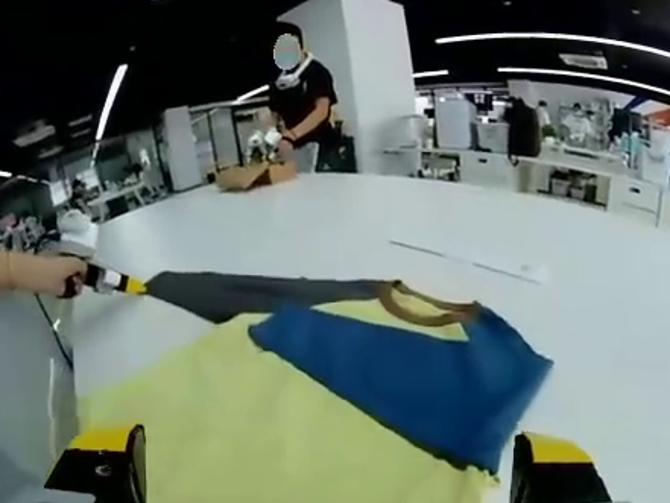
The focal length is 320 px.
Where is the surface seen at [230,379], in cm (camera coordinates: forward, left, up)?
(29.4, 10.6, -12.7)

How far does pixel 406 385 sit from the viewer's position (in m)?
0.264

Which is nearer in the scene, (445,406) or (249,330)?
(445,406)

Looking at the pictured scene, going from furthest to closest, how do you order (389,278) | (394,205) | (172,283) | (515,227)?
(394,205) > (515,227) > (172,283) > (389,278)

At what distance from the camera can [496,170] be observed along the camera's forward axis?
2119mm

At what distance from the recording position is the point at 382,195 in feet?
3.193

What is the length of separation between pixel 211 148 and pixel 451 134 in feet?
14.994

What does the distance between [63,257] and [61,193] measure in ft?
18.774

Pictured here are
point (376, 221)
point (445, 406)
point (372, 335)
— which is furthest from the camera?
point (376, 221)

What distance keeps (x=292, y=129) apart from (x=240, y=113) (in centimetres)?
476.6

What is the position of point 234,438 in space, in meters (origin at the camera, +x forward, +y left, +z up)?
(0.225, 0.083, -0.153)

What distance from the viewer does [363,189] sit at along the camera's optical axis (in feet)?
3.599

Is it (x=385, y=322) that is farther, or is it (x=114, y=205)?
(x=114, y=205)

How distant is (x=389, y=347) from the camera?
317 mm

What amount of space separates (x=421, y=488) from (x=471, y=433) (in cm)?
6.0

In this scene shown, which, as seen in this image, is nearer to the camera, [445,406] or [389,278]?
[445,406]

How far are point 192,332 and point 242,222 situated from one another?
515mm

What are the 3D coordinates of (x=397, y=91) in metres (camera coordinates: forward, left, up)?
(3.086, -0.663, 1.706)

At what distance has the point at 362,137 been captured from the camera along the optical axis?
290.4 centimetres

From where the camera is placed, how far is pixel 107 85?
11.430 ft

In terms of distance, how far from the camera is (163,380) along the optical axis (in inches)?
11.59

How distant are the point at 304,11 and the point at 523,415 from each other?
150.03 inches

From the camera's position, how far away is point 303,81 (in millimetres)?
1527
